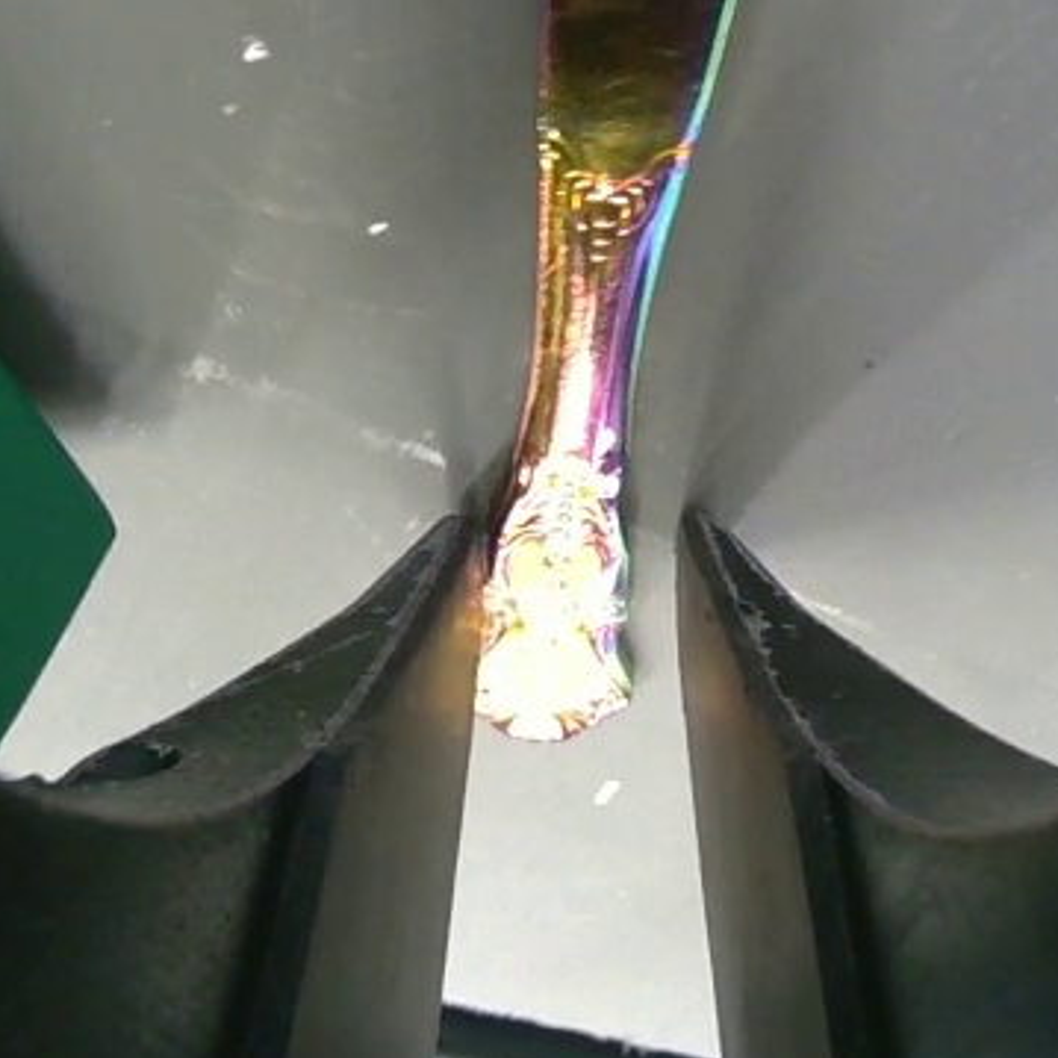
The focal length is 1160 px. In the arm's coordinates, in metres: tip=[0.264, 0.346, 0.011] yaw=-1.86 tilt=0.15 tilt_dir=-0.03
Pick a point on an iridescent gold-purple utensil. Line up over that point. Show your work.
Iridescent gold-purple utensil: pixel (602, 251)
Spot straight below the gripper: (578, 534)
Error right in the image: about 0.002 m
Error up in the image: about 0.049 m
Image right, in the arm's axes = (cos(yaw), sin(yaw)) = (cos(-1.86), sin(-1.86)) = (-0.285, -0.958)
Image up, in the arm's axes = (-sin(yaw), cos(yaw)) = (0.958, -0.285)
Move = error right * image right + error up * image up = 0.002 * (-0.285, -0.958) + 0.049 * (0.958, -0.285) = (0.046, -0.016) m
New position = tip + move = (0.264, 0.346) + (0.046, -0.016) = (0.310, 0.330) m
Length of the move = sqrt(0.046^2 + (-0.016)^2) = 0.049 m
Lined up before the move (within 0.02 m)? 0.049 >= 0.02, so no
